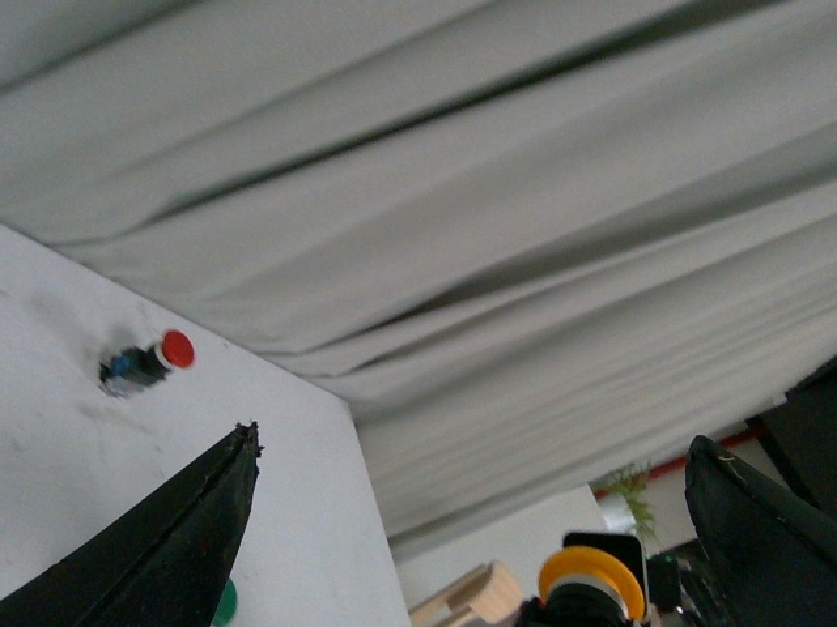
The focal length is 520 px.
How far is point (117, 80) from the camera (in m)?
0.329
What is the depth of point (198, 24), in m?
0.315
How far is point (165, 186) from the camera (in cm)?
42.5
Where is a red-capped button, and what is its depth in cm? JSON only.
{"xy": [178, 349], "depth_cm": 46.8}
